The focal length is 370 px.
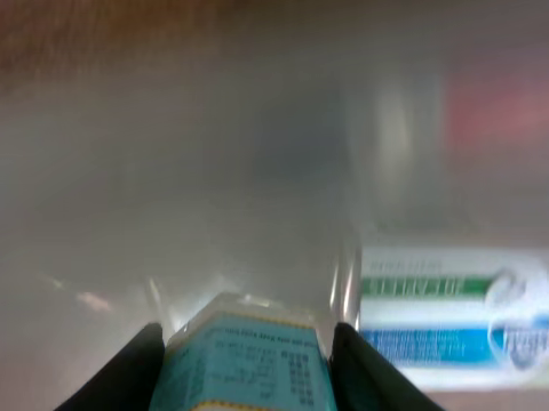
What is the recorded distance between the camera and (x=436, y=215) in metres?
0.120

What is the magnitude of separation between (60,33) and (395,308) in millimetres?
138

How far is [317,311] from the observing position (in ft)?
0.452

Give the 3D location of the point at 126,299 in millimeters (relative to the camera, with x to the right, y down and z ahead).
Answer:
(-56, 36, 137)

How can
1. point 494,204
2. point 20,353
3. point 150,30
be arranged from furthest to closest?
point 20,353, point 494,204, point 150,30

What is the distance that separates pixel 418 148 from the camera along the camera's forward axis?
0.364 ft

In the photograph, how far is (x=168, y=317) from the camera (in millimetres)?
141

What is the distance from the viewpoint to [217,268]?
131 millimetres

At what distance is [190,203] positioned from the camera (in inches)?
4.72

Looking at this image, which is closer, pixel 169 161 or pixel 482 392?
pixel 169 161

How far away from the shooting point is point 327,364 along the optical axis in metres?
0.089

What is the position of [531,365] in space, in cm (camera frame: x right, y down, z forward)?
(9.9, 6.2, 14.7)

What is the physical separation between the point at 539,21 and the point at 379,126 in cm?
4.5

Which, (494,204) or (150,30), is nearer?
(150,30)

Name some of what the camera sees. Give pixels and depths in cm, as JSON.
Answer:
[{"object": "held carton", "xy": [460, 314], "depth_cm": 13.7}, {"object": "teal carton", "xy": [244, 364], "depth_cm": 7.0}]

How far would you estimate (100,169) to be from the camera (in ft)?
0.378

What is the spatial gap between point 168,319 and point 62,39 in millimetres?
101
